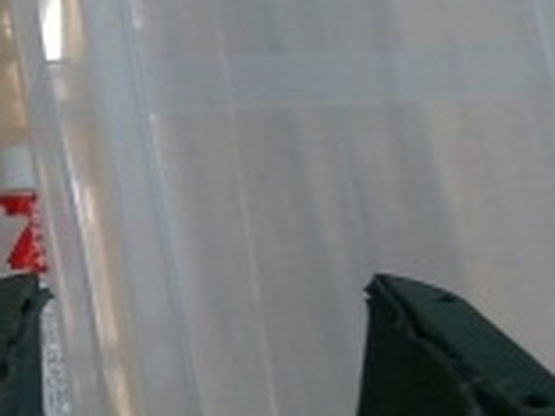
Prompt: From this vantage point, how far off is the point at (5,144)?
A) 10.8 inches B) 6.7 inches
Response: A) 10.8 inches

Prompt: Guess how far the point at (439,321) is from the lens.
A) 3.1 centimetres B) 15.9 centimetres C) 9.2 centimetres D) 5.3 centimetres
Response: C) 9.2 centimetres

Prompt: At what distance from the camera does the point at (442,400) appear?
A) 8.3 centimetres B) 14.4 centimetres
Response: A) 8.3 centimetres

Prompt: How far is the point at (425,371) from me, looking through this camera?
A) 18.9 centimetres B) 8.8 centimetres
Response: B) 8.8 centimetres

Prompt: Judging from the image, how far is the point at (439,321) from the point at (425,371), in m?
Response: 0.007 metres

